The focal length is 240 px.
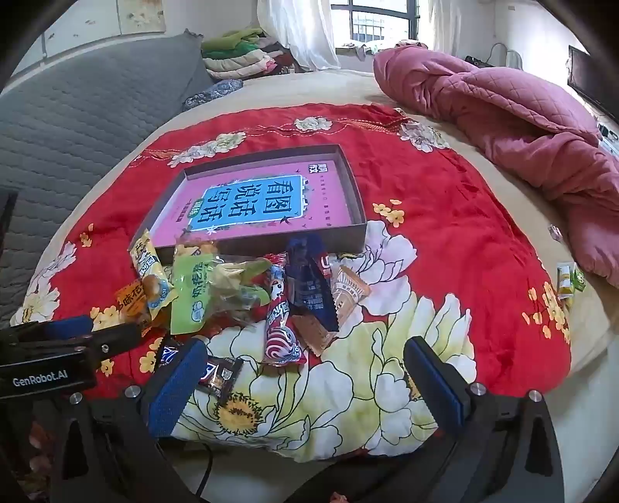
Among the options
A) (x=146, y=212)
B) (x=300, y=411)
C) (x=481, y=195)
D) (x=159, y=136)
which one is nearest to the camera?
(x=300, y=411)

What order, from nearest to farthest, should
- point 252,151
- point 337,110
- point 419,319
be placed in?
point 419,319, point 252,151, point 337,110

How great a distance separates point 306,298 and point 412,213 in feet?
0.669

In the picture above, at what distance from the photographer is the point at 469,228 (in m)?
0.265

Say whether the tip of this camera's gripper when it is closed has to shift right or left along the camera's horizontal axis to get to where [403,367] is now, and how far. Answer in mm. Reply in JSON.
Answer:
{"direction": "right", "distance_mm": 75}

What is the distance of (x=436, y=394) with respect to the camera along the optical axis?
7.4 centimetres

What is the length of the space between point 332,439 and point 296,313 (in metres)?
0.109

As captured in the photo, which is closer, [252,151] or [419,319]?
[419,319]

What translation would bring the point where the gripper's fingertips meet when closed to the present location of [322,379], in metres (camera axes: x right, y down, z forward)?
(0.011, 0.047, 0.040)

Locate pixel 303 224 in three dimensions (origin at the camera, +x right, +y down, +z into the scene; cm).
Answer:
(-0.4, -5.6, 28.5)

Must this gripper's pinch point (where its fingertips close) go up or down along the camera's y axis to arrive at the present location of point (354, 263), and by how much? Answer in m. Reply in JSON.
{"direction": "up", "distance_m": 0.044}

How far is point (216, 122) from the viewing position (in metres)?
0.594

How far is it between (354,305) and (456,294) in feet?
0.342

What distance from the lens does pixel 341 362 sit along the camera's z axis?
17.5 cm

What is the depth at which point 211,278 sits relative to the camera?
0.619 ft

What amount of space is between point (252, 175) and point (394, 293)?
1.014ft

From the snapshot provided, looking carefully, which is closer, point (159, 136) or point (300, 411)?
point (300, 411)

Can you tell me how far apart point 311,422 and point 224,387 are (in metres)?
0.074

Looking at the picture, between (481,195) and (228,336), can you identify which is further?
(481,195)

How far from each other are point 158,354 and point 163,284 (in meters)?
0.067

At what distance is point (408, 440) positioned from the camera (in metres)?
0.145

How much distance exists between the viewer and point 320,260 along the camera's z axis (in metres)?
0.163

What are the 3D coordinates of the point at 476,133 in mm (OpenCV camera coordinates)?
(477, -385, 454)

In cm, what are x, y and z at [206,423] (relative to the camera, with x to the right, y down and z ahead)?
(-8.4, 12.7, 15.5)

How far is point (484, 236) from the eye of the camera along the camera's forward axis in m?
0.252

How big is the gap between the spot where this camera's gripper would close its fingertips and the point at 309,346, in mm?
62

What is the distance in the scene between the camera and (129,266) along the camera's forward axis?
10.44 inches
